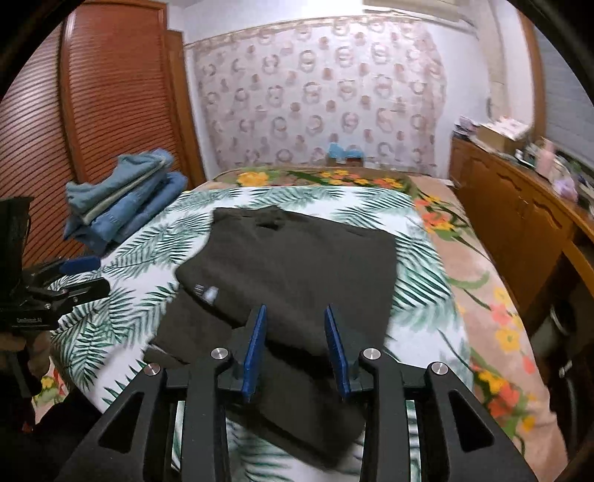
> What is the depth value of the spot at pixel [444, 191]?
106 cm
> From this vantage point, how far off is the spot at pixel [170, 287]?
23 cm
> Let me know the depth of the spot at pixel [345, 128].
171 cm
> Quick one: depth of the spot at pixel [259, 85]?
159 cm
> the camera and the spot at pixel [292, 253] more than 20 cm apart?
yes
> Say the depth of the spot at pixel [268, 366].
16 cm
> Give me the direct distance from the spot at pixel [197, 426] to the spot at pixel [170, 287].
21 cm
> what is distance of the spot at pixel [197, 426] to the camera
5 cm
